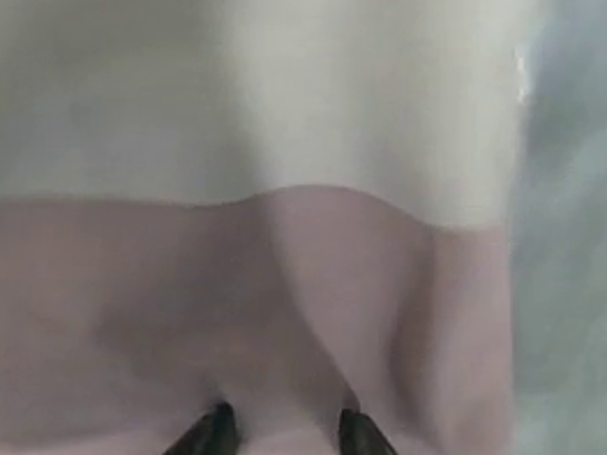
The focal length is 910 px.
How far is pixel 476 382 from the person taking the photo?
0.15 m

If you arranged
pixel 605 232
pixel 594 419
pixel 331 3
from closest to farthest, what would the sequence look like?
pixel 331 3 < pixel 605 232 < pixel 594 419

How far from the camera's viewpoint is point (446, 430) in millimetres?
151

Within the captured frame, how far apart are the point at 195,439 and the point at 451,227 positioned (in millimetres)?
48

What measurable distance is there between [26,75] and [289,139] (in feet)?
0.11

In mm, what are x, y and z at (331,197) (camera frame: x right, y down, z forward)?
(4, -4, 128)

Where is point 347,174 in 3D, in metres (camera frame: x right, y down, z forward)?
(0.006, -0.007, 0.127)

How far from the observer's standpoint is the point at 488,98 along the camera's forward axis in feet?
0.40

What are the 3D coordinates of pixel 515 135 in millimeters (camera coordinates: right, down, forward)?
(30, -13, 128)

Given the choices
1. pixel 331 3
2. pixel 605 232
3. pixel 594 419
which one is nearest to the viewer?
pixel 331 3

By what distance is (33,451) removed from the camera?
5.64 inches

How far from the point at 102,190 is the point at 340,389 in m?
0.05

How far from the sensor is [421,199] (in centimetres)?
12.9

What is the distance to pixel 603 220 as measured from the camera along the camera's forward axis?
0.456 ft

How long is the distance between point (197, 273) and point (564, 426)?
74mm

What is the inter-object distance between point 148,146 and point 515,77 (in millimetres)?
50

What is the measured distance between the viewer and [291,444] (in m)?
0.15

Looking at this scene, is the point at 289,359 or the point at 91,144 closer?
the point at 91,144

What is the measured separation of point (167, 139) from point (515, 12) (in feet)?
0.16

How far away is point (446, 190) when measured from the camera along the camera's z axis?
12.9 centimetres

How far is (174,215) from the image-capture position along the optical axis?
127 millimetres

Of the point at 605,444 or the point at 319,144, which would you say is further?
the point at 605,444
